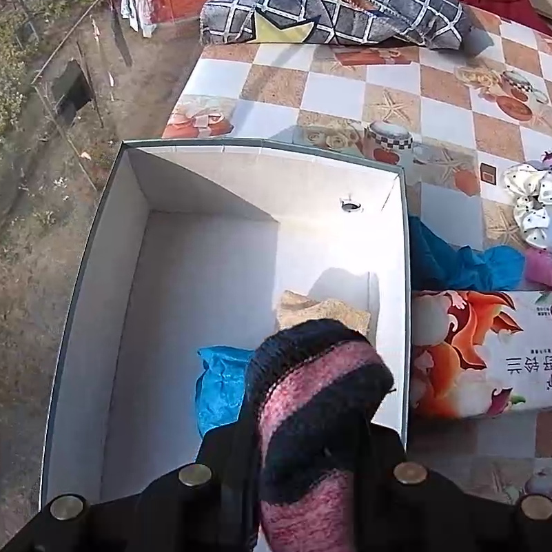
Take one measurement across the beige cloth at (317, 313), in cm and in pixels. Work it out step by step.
True size ≈ 6.7 cm
Edge pixels: (277, 309), (370, 319)
Size in pixels = √((370 − 277)² + (319 − 309)²) = 94 px
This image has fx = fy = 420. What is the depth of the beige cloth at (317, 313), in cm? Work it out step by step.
Depth = focal length × true size ÷ size in pixels = 420 × 6.7 ÷ 94 = 29.9 cm
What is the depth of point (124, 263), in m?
0.31
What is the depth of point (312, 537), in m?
0.07
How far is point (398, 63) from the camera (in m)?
0.46
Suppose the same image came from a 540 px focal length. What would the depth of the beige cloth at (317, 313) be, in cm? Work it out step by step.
Depth = focal length × true size ÷ size in pixels = 540 × 6.7 ÷ 94 = 38.5 cm
